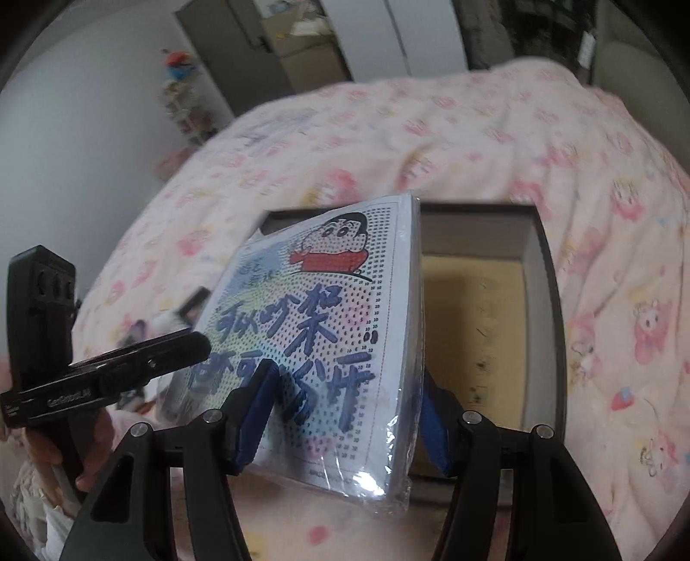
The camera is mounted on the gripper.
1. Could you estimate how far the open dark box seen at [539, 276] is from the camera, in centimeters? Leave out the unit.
19.6
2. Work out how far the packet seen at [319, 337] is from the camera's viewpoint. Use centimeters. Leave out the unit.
12.8
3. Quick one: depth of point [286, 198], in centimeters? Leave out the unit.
44.0
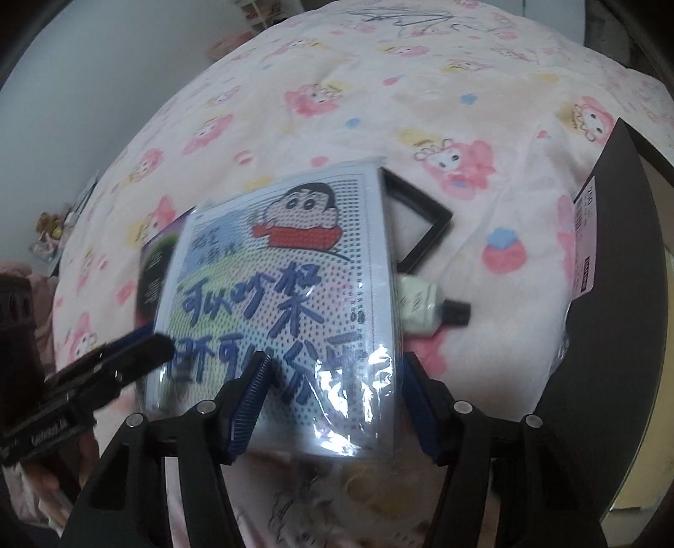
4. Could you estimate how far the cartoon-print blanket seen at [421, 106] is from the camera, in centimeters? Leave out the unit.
22.5
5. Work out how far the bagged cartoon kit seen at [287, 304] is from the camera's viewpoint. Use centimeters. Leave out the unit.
13.2
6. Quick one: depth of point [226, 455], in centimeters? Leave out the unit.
6.2
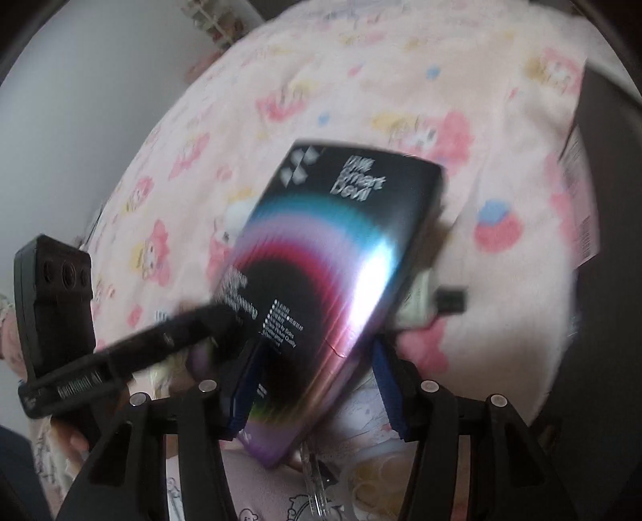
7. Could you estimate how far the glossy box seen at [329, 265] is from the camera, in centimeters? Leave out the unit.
10.4
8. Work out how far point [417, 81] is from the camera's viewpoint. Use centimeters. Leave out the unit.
18.5
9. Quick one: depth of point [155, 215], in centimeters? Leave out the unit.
29.1
